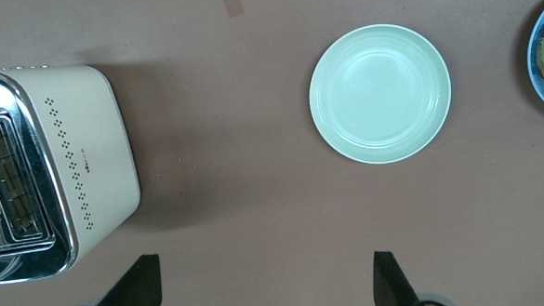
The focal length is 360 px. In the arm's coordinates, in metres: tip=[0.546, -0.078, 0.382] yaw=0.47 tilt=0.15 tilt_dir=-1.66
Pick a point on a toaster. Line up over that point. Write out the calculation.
Toaster: pixel (61, 167)
Where the gripper would land: (305, 111)
Error right in the picture ~ -0.274 m
Error up in the picture ~ -0.036 m
Picture right, in the arm's axes = (cos(yaw), sin(yaw)) = (cos(0.47), sin(0.47)) = (0.892, 0.453)
Picture up, in the arm's axes = (-sin(yaw), cos(yaw)) = (-0.453, 0.892)
Move = error right * picture right + error up * picture up = -0.274 * (0.892, 0.453) + (-0.036) * (-0.453, 0.892) = (-0.228, -0.156) m
New position = tip + move = (0.546, -0.078) + (-0.228, -0.156) = (0.318, -0.234) m
Length of the move = sqrt((-0.228)**2 + (-0.156)**2) = 0.276 m
Lined up to begin with (within 0.02 m)? 0.276 >= 0.02, so no
